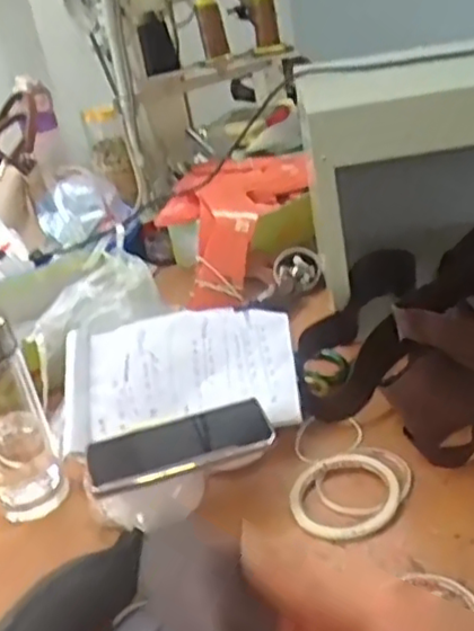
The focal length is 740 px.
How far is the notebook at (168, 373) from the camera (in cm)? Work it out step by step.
Edges: (64, 393), (294, 362)
Physical size ≈ 23.8 cm
Size in the image = √((294 - 64)² + (393 - 362)²) = 232 px
Depth = focal length × physical size / size in the image = 740 × 23.8 / 232 = 75.9 cm
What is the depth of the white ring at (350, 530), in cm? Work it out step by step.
Edges: (288, 497), (401, 497)
Physical size ≈ 9.8 cm
Size in the image = 401 - 288 = 113 px
Depth = focal length × physical size / size in the image = 740 × 9.8 / 113 = 64.2 cm
